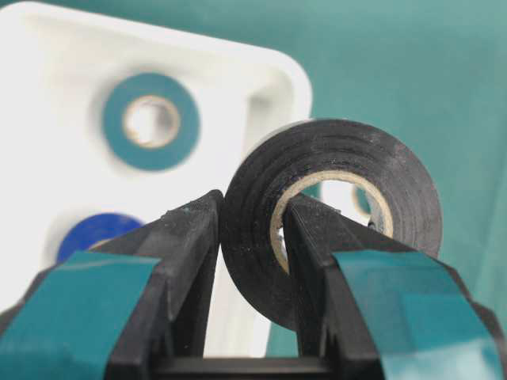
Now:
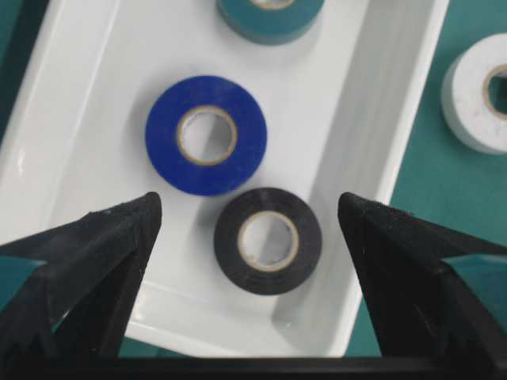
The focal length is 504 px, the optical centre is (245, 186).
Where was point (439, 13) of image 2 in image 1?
hidden
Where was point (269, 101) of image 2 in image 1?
hidden
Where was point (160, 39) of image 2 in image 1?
[62, 179]
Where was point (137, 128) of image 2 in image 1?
[51, 261]
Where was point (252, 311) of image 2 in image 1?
out of view
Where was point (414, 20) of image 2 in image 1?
hidden
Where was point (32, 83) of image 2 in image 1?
out of view
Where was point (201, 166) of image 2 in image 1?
hidden
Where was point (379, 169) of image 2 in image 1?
hidden
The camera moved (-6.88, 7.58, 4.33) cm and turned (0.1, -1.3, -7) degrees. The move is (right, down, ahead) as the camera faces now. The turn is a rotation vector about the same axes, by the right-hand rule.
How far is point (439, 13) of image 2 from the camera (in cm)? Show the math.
Match in image 1: hidden, so can't triangulate
Depth by eye ≈ 29.5 cm
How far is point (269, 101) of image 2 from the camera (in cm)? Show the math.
Match in image 1: hidden, so can't triangulate
Depth by eye ≈ 33.0 cm
